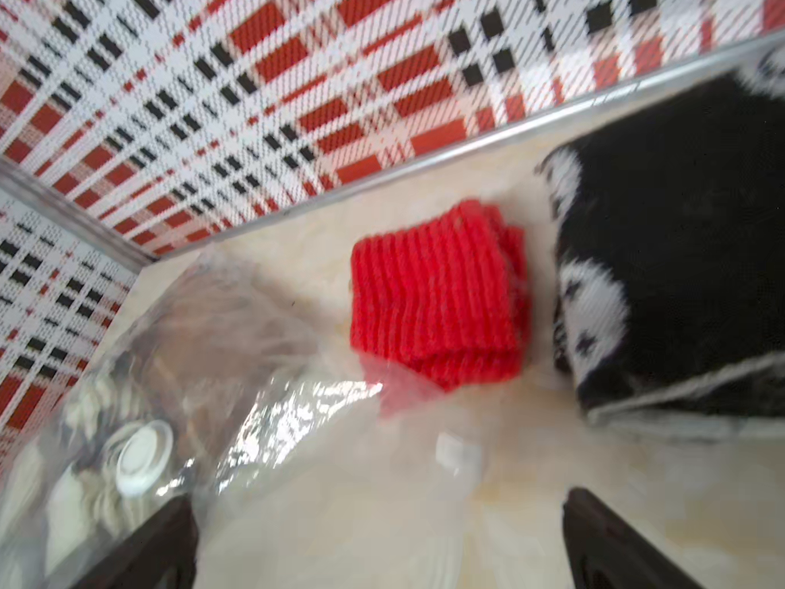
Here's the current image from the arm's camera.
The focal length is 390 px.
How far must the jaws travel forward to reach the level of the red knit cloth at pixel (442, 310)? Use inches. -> approx. 6.1 inches
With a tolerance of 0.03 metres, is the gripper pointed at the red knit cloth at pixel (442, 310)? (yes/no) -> no
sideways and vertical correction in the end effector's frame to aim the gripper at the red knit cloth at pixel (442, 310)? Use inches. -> right 1.6 inches and down 0.9 inches
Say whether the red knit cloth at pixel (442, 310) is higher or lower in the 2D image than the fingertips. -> higher
